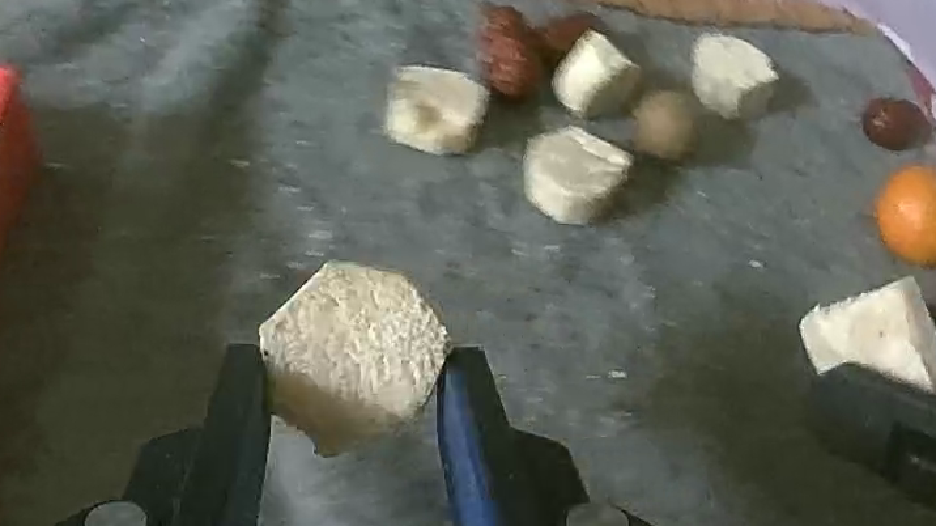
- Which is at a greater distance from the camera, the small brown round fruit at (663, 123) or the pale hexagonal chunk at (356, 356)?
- The small brown round fruit is the more distant one.
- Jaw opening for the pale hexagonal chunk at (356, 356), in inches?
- About 1.1 in.
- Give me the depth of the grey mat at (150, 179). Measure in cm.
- Its depth is about 21.1 cm.
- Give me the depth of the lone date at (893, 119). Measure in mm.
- Depth: 244 mm.
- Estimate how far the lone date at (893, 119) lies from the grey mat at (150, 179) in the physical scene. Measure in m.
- I get 0.254 m.
